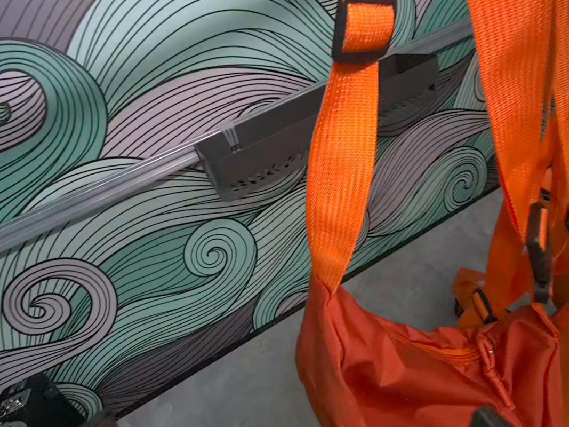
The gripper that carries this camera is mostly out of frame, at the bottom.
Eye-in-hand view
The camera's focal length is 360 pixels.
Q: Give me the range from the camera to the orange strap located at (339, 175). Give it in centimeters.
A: Maybe 21.5 centimeters.
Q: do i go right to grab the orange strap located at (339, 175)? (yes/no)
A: yes
